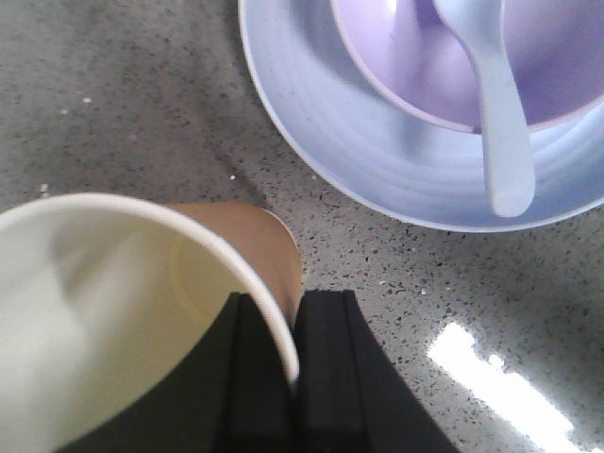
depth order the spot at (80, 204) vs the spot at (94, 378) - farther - the spot at (94, 378)
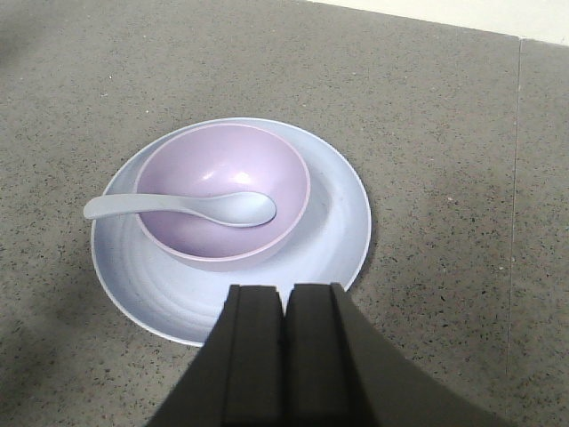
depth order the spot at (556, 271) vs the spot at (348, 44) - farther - the spot at (348, 44)
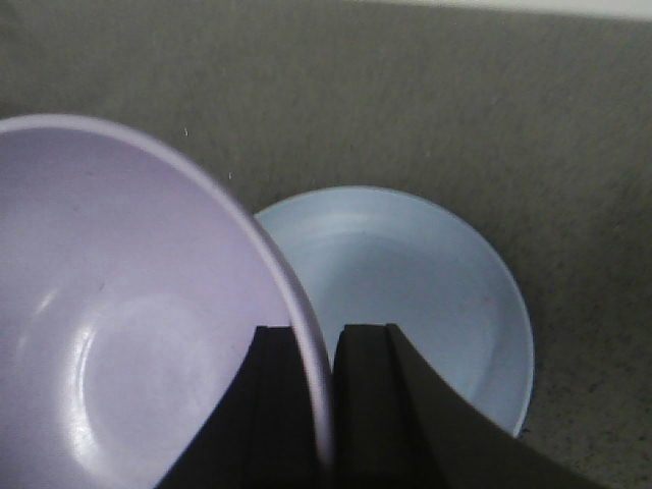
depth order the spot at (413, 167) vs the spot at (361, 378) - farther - the spot at (413, 167)
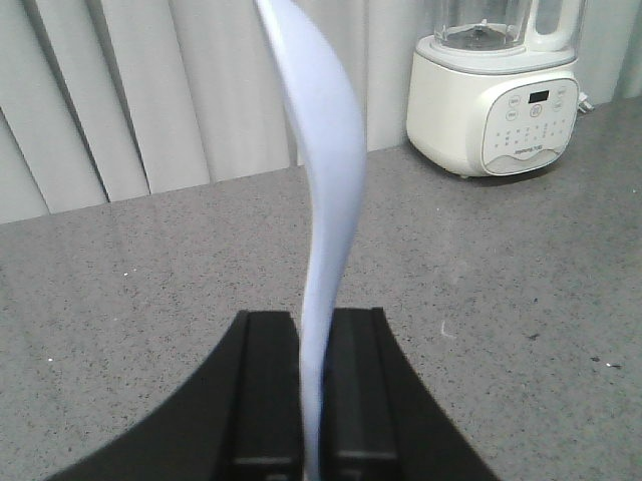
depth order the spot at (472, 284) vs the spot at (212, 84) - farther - the spot at (212, 84)
